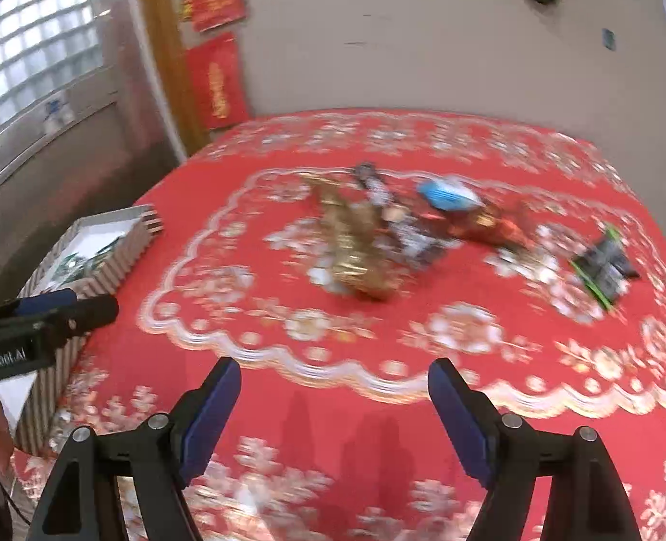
Length of the straight line joining point column 127, row 257 and point column 533, row 205 (cm)? 46.8
If you stretched a string from point column 265, row 198 straight to point column 555, row 178, how long would it be (cm)? 39.9
Please report the distance between the lens and point column 127, row 257. I need it in cm. 27.8
What's the depth to point column 155, row 61 (cm)? 51.6
Point column 339, row 82 or point column 555, row 178, which one's closer? point column 555, row 178
How far does point column 533, row 205 lie from the point of view of this shot (cm)? 27.7
Give me the range from the camera to point column 265, row 198. I need it in cm. 34.4
